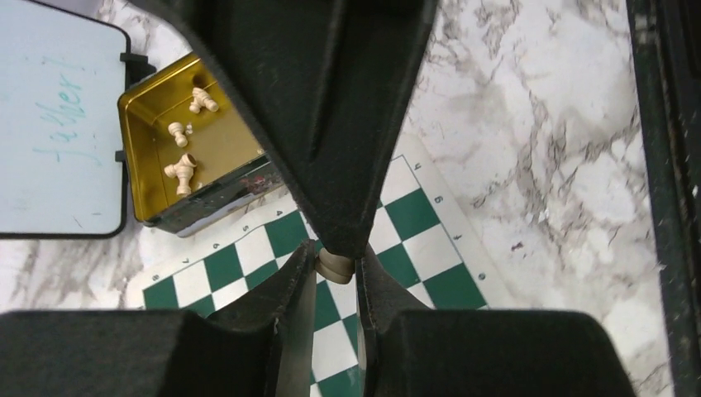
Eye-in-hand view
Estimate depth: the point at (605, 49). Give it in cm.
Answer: 32 cm
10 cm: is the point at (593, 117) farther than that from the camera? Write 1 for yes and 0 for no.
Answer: 1
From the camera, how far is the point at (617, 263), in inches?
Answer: 10 in
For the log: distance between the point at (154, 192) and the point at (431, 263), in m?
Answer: 0.29 m
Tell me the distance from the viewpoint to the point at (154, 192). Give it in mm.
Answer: 375 mm
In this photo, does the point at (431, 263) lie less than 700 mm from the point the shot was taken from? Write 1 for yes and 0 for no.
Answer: 1
